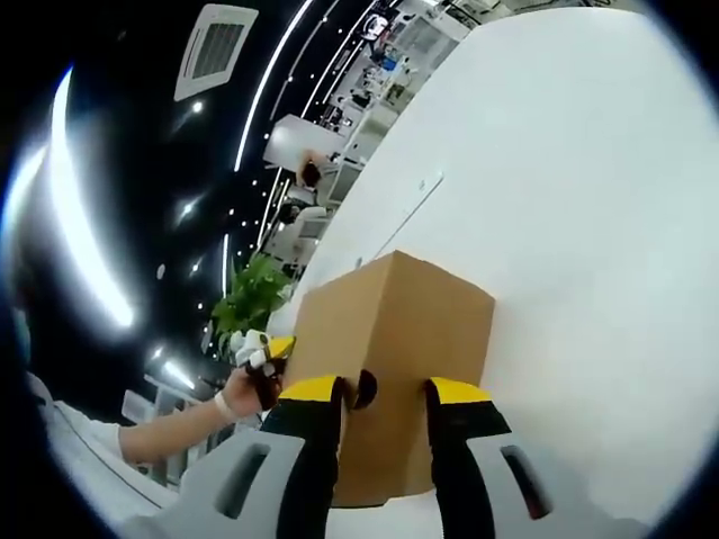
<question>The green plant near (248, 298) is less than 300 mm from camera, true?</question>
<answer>Nope</answer>
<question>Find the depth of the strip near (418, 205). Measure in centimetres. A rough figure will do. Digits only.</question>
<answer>34</answer>
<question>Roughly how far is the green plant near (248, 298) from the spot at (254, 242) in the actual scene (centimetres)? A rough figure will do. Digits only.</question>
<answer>528</answer>
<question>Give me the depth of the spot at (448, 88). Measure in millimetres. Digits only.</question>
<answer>400</answer>
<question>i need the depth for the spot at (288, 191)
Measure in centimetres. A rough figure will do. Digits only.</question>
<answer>527</answer>
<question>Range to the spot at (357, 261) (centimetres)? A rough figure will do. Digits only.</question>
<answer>51</answer>
